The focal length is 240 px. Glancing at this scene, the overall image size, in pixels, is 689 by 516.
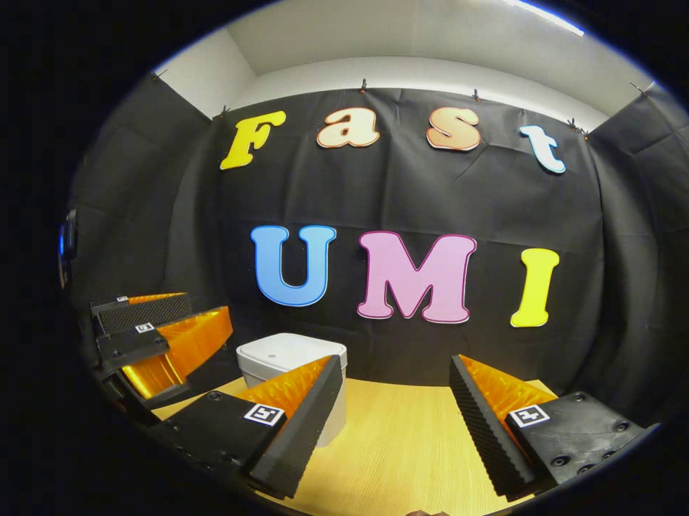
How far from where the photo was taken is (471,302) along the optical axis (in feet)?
2.148

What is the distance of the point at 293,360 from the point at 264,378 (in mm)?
89

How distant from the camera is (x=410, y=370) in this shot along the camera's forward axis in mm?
736

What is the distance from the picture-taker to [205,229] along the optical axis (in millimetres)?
889

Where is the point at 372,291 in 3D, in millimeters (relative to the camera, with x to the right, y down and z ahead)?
(92, 125, 741)

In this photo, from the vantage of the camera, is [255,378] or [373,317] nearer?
[255,378]

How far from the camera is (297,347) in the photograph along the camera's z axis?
0.521m

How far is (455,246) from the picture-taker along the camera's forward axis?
658 mm

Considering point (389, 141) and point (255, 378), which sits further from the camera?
point (389, 141)

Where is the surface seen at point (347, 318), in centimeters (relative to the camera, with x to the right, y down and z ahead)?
(0.6, 24.2, 78.2)

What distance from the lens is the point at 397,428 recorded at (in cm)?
47.3

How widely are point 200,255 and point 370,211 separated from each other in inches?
30.46

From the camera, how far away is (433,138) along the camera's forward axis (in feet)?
2.256

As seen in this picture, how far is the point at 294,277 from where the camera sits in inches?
31.44

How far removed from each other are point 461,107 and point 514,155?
0.326 metres

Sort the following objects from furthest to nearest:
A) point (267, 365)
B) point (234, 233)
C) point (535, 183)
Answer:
point (234, 233) > point (535, 183) > point (267, 365)

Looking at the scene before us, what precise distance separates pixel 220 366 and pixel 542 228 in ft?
4.611

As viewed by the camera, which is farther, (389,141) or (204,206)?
(204,206)

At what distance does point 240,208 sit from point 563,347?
149.9 cm

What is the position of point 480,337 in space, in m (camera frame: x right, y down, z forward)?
(0.466, 0.321, 0.653)

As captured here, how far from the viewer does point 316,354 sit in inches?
19.10

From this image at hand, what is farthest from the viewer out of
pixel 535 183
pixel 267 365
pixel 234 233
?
pixel 234 233

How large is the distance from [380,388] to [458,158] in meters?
1.016
